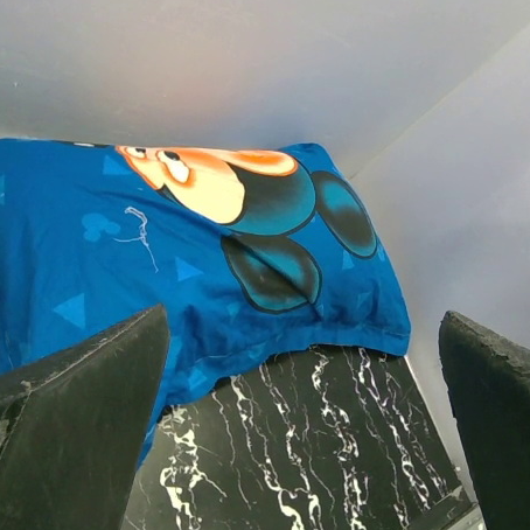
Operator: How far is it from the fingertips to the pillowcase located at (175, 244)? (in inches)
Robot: 15.4 inches
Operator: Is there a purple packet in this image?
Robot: no
